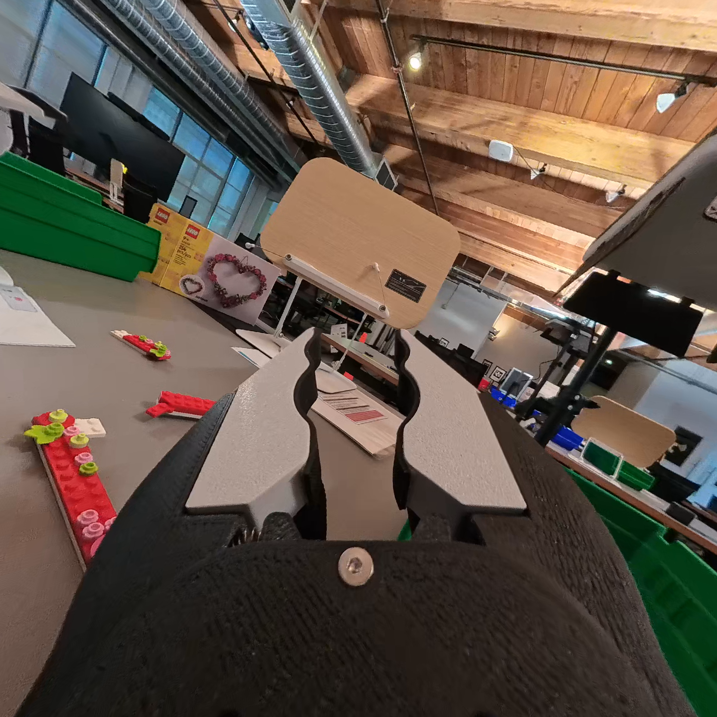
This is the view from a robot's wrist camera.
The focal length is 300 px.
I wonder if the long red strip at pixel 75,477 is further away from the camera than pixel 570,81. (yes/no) No.
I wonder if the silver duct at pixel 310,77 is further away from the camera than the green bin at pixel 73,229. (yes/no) Yes.
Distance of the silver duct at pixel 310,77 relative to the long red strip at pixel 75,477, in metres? It's about 3.908 m.
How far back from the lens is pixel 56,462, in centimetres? 15.9 cm or so.
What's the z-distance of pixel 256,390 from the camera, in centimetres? Its depth is about 9.6 cm.
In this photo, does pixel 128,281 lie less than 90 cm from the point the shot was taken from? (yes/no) Yes.
